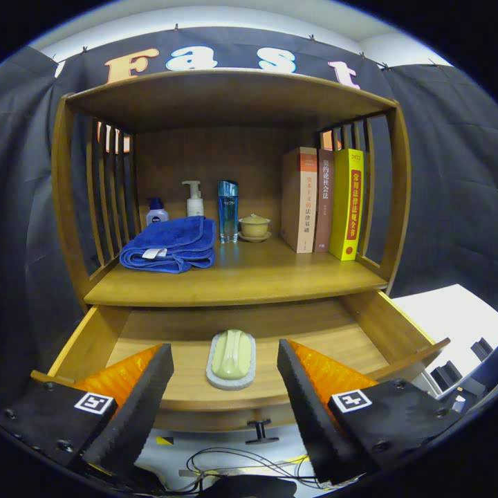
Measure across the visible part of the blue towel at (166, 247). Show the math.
Real span ≈ 20.0 cm
Edges: (119, 255), (215, 239)
Span in pixels = √((215 - 119)² + (255 - 239)²) = 97 px
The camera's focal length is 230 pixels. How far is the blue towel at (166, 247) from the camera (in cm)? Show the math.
Depth = focal length · real span / span in pixels = 230 · 20.0 / 97 = 47.4 cm
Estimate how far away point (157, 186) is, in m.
0.603
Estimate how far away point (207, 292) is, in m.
0.350
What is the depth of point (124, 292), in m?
0.349
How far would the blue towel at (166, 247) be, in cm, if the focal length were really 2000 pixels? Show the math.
Depth = focal length · real span / span in pixels = 2000 · 20.0 / 97 = 412.4 cm
